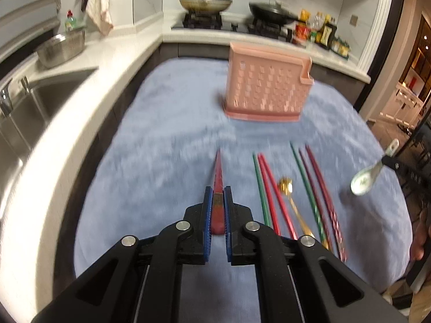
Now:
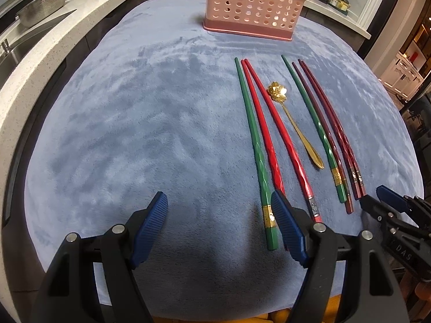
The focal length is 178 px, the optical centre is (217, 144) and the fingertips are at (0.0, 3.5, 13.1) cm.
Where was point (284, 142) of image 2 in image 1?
[288, 228]
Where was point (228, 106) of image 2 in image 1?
[249, 204]
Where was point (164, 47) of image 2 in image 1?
[193, 139]
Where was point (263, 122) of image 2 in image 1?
[274, 215]
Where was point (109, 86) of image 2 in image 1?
[152, 179]
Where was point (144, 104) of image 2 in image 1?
[186, 203]
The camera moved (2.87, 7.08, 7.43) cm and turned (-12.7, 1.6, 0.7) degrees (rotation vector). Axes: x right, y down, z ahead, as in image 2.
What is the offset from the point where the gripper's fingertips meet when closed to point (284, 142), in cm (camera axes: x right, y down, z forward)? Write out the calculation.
Same point in image 1: (288, 228)
Lens distortion: too large to triangulate
Depth ~ 17.7 cm
Right of the camera ~ 7.0 cm
Down from the camera ~ -0.3 cm
Offset = (right, down, depth) - fingertips = (7.0, -0.3, 17.7) - (0.0, 3.5, 13.1) = (7.0, -3.8, 4.6) cm
Would closing now pinch that exact spot? no
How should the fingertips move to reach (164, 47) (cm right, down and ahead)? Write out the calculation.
Same point in image 1: (193, 139)
Lens distortion: too large to triangulate
Depth ~ 23.7 cm
Right of the camera ~ -8.3 cm
Down from the camera ~ -15.0 cm
Offset = (right, down, depth) - fingertips = (-8.3, -15.0, 23.7) - (0.0, 3.5, 13.1) = (-8.3, -18.5, 10.6) cm
Would closing now pinch that exact spot? no
